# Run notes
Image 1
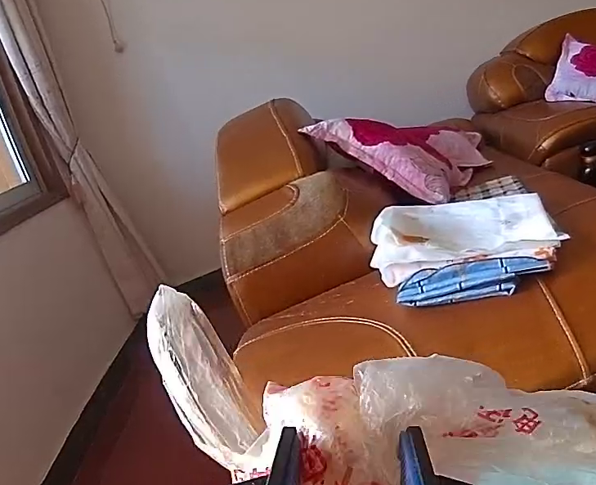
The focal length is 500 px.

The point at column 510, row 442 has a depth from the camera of 0.4 ft.
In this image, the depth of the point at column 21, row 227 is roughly 6.2 ft.
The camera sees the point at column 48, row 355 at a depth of 5.8 ft.
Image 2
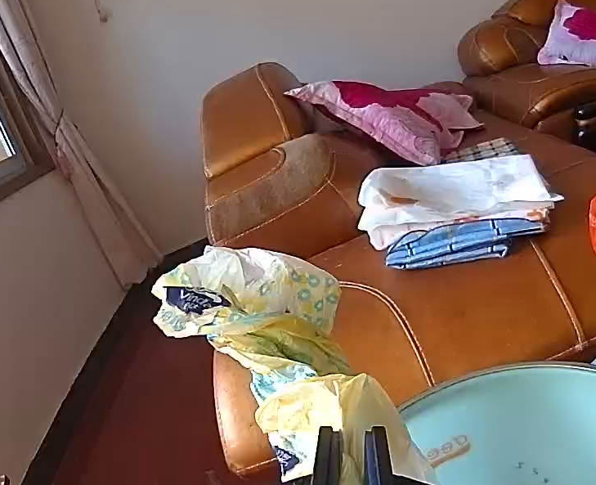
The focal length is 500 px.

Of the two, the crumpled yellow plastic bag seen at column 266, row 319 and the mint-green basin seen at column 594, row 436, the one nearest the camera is the crumpled yellow plastic bag.
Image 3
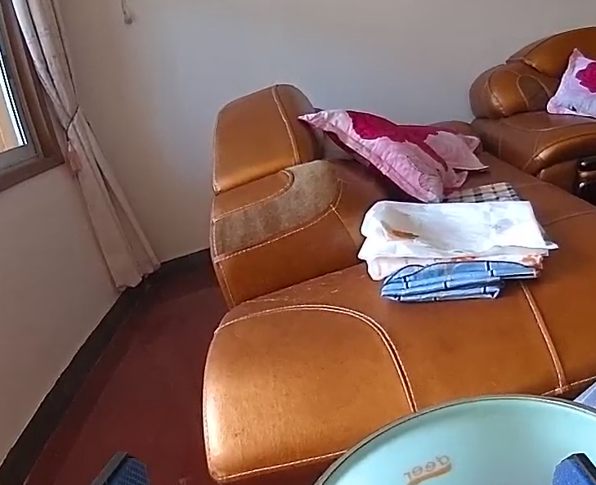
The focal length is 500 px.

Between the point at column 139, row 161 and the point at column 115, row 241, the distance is 1.5 ft.
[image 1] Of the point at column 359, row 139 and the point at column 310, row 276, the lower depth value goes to the point at column 310, row 276.
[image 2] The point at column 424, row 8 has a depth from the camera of 7.7 ft.
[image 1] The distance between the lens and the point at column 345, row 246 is 3.8 ft.
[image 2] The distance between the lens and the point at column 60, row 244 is 6.9 ft.
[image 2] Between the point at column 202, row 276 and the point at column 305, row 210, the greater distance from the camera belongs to the point at column 305, row 210.
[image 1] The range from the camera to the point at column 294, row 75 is 8.2 ft.
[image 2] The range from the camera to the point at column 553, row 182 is 3.2 ft.
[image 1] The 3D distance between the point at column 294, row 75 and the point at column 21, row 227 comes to 4.9 ft.
